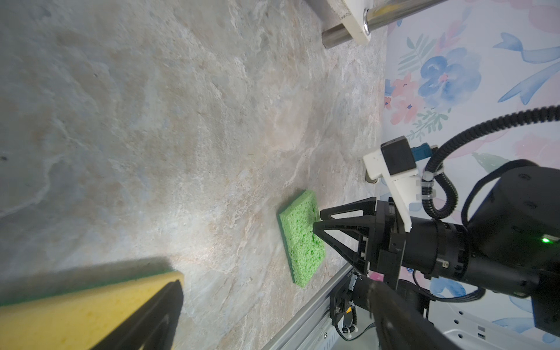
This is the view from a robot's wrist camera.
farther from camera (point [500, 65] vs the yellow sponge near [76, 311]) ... Point [500, 65]
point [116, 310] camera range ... 4.7 in
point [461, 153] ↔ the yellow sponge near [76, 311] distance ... 30.8 in
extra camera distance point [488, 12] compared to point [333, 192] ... 4.7 in
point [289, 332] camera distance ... 11.6 in
